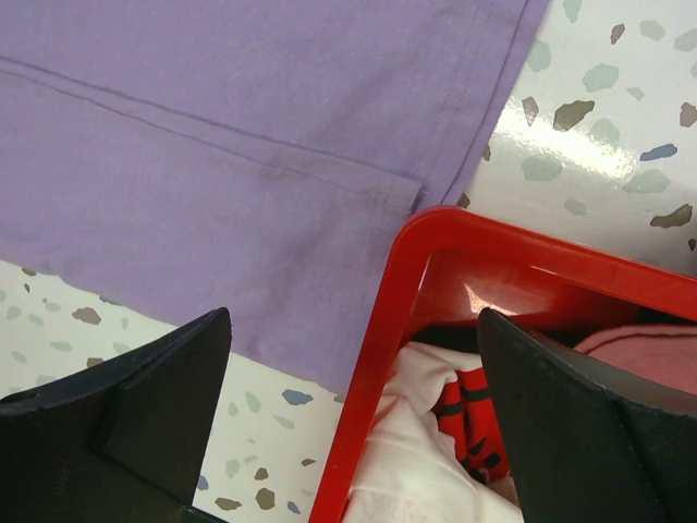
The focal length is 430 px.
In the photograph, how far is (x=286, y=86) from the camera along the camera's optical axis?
8.81 inches

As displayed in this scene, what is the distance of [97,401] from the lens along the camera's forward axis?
7.4 cm

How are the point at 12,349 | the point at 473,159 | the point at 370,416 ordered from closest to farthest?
1. the point at 370,416
2. the point at 473,159
3. the point at 12,349

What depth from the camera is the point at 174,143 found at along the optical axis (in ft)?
0.788

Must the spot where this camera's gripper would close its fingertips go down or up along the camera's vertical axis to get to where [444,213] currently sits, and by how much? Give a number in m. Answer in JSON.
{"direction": "up", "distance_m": 0.037}

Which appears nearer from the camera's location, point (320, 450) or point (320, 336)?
point (320, 336)

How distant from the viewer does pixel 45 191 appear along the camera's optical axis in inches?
10.29

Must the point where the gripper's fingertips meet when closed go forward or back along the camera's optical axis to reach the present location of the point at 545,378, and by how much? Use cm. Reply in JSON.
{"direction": "back", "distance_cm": 5.2}

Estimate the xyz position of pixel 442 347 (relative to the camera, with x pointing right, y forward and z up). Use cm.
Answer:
(4.7, 23.5, -4.3)

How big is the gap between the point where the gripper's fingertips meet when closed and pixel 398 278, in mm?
25

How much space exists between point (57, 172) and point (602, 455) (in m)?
0.304

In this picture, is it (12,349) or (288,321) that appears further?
(12,349)

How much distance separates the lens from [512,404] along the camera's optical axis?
0.118 meters

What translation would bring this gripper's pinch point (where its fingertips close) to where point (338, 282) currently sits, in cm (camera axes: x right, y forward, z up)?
(-1.0, 9.7, 1.0)

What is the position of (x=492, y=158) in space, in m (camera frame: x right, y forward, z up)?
(0.069, 0.218, 0.056)

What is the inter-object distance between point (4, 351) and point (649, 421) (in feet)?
1.246

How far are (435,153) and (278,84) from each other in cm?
9.0

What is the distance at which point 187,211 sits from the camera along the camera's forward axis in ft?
0.822

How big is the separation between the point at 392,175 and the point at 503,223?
0.085 metres

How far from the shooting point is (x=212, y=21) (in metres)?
0.221

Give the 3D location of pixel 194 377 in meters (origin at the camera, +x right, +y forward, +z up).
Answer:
(-0.044, 0.116, -0.030)

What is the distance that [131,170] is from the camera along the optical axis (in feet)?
0.816

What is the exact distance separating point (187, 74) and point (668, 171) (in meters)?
0.252

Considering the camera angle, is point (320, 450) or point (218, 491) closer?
point (320, 450)

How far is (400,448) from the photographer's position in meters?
0.206

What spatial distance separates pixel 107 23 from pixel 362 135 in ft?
0.496

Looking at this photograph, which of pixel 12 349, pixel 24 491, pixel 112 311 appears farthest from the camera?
pixel 12 349
